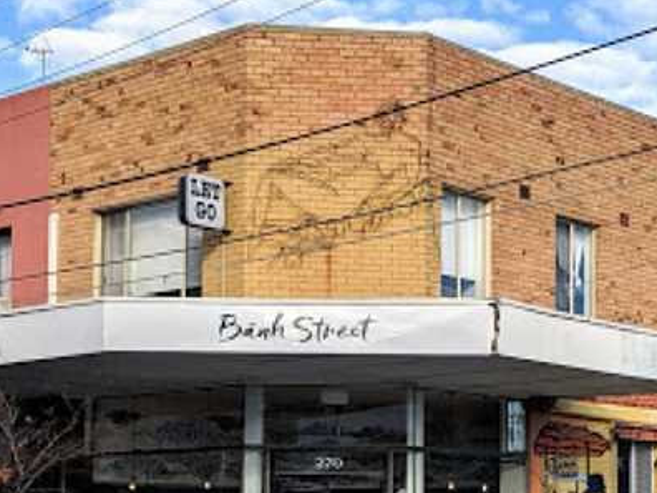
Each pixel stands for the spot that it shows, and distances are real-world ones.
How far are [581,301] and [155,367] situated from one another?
696 centimetres

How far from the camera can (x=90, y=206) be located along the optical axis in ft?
76.9

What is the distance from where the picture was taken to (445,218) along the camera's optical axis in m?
21.8

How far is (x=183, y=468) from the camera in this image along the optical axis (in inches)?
885

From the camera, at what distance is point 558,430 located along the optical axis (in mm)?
24004

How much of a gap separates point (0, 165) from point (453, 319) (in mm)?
8925

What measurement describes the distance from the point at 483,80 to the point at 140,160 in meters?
4.87

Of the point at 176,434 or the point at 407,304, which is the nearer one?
the point at 407,304

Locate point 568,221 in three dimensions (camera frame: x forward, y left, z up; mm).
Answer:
(24165, -3548, 370)

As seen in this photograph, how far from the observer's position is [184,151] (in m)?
22.2

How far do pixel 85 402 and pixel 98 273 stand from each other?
2097 mm

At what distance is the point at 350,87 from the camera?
2159cm

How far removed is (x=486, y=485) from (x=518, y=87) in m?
5.63

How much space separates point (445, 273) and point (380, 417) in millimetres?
2120

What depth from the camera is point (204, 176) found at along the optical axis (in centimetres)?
2143

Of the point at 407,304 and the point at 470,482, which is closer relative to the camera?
the point at 407,304

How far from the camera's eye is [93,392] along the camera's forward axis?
23805mm

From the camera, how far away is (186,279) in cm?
2220

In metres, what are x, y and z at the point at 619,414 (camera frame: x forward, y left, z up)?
(25.46, -4.56, -2.62)

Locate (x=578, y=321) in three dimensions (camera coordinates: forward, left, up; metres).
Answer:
(20.41, -3.13, -0.93)
